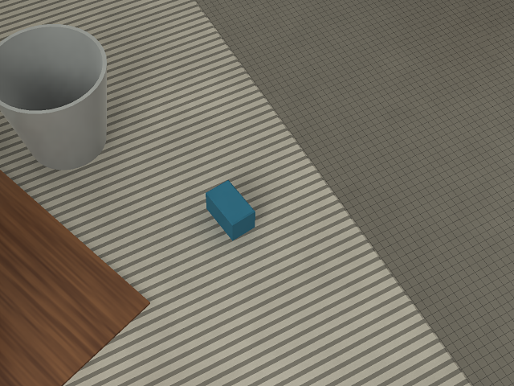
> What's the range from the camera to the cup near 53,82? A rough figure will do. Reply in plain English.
It's about 0.59 metres away.
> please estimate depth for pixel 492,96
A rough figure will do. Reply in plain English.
About 1.81 metres.
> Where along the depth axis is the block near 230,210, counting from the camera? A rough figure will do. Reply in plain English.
The depth is 0.53 metres.
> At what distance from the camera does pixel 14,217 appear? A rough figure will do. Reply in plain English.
Its depth is about 0.55 metres.
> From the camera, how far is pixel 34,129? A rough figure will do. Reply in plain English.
Somewhere near 0.52 metres.
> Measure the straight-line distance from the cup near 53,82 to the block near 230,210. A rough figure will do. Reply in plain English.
Just about 0.19 metres.
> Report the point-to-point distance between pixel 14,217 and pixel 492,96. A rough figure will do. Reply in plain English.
Estimated: 1.51 metres.
